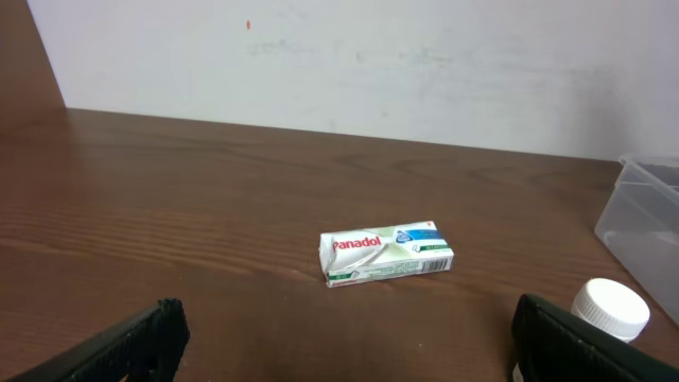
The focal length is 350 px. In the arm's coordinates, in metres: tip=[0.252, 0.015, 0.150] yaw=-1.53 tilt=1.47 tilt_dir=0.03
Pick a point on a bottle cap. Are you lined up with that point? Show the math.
Bottle cap: pixel (609, 306)
Going straight down, the gripper lands: below the image
Error right in the image ≈ 0.144 m
Error up in the image ≈ 0.056 m
Image right, in the arm's axes = (cos(yaw), sin(yaw)) = (cos(-1.53), sin(-1.53)) = (0.041, -0.999)
Image up, in the arm's axes = (-sin(yaw), cos(yaw)) = (0.999, 0.041)
Move = error right * image right + error up * image up = 0.144 * (0.041, -0.999) + 0.056 * (0.999, 0.041) = (0.062, -0.142) m
Goal = tip + move = (0.252, 0.015) + (0.062, -0.142) = (0.314, -0.127) m
Length of the move = sqrt(0.062^2 + (-0.142)^2) = 0.155 m
Lined up (within 0.02 m)? 0.155 >= 0.02, so no
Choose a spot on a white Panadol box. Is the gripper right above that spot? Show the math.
White Panadol box: pixel (371, 254)
Going straight down, the gripper lands: below the image
Error right in the image ≈ 0.040 m
Error up in the image ≈ 0.177 m
Image right, in the arm's axes = (cos(yaw), sin(yaw)) = (cos(-1.53), sin(-1.53)) = (0.041, -0.999)
Image up, in the arm's axes = (-sin(yaw), cos(yaw)) = (0.999, 0.041)
Move = error right * image right + error up * image up = 0.040 * (0.041, -0.999) + 0.177 * (0.999, 0.041) = (0.178, -0.033) m
Goal = tip + move = (0.252, 0.015) + (0.178, -0.033) = (0.430, -0.018) m
Length of the move = sqrt(0.178^2 + (-0.033)^2) = 0.181 m
Lined up (within 0.02 m)? 0.181 >= 0.02, so no
